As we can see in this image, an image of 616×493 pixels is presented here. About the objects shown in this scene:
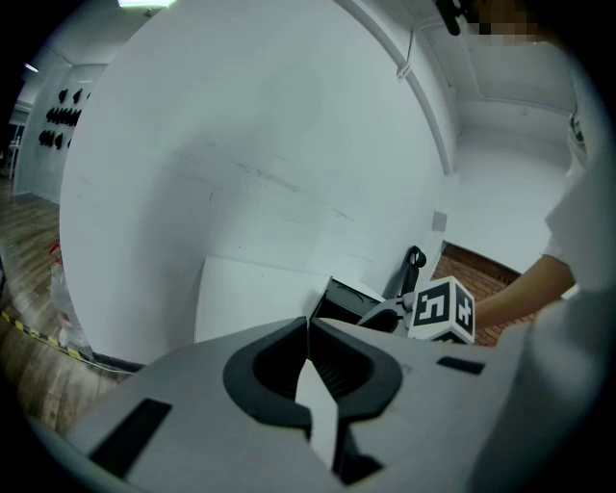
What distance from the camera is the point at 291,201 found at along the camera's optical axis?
474mm

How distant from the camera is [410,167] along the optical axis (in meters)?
0.77

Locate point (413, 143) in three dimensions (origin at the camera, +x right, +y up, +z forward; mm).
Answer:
(693, 678, 717)

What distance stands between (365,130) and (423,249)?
4.956ft

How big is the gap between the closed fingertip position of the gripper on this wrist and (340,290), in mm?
304

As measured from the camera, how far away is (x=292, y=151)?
413 millimetres

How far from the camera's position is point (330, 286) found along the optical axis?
0.39 metres

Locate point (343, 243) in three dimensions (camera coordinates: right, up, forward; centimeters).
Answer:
(16.3, 1.5, 66.9)

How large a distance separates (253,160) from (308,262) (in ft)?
1.39

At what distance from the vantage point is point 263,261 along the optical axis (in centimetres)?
49.8

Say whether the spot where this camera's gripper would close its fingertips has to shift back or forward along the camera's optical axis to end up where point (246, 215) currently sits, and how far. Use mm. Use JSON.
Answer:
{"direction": "forward", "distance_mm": 307}

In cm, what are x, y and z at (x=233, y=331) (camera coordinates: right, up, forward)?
(-12.7, -14.5, 20.9)

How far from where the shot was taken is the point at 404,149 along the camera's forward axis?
68.7 centimetres

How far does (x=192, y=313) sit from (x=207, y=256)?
24.3 centimetres

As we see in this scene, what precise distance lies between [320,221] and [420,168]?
0.96 metres

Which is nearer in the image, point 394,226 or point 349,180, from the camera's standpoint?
point 349,180

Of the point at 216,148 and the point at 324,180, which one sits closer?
the point at 216,148

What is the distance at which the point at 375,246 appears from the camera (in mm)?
830

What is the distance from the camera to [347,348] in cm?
6.3

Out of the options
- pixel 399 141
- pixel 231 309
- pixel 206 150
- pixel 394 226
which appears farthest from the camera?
pixel 394 226

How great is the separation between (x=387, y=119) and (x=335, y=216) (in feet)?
1.97

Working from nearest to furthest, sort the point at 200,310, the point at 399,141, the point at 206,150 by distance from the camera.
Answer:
the point at 200,310
the point at 206,150
the point at 399,141

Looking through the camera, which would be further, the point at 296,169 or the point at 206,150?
the point at 296,169

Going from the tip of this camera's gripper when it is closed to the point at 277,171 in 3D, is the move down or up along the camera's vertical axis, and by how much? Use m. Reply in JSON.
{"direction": "up", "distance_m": 0.284}

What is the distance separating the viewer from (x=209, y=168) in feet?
1.04

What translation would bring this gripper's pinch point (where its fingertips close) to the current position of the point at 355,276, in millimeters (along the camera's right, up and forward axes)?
(271, -128, 715)

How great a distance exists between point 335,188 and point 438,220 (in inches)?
58.25
